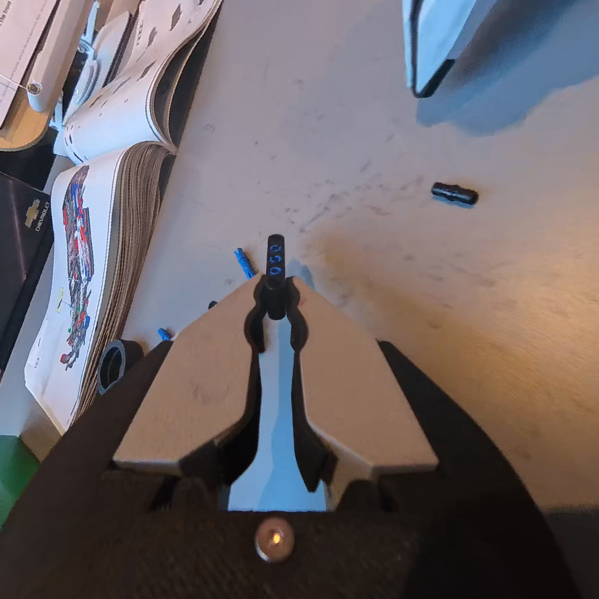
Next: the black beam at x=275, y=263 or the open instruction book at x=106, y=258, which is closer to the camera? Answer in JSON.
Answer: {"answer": "black beam"}
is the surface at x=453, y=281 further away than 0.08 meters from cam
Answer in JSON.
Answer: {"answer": true}
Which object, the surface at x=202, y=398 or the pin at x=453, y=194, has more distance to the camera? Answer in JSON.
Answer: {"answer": "pin at x=453, y=194"}
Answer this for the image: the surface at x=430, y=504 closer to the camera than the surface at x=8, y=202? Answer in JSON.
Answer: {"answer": true}
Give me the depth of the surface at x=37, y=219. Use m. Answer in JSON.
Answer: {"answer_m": 0.464}
